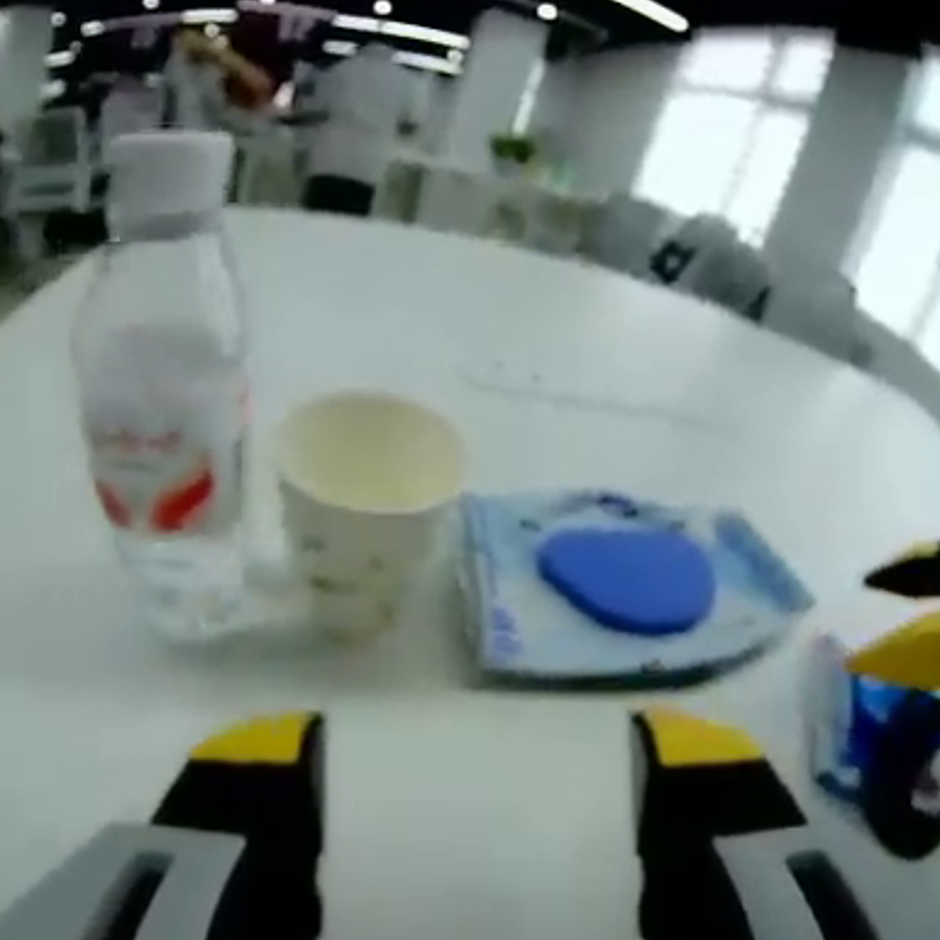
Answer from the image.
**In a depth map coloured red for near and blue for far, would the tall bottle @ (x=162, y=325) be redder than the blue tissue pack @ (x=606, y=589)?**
yes

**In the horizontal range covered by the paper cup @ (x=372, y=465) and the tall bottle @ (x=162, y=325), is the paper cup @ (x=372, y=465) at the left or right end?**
right

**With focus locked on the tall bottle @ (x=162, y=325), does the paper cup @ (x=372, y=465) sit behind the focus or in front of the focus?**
behind the focus

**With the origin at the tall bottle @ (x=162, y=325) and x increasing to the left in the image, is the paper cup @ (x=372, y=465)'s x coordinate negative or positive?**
negative

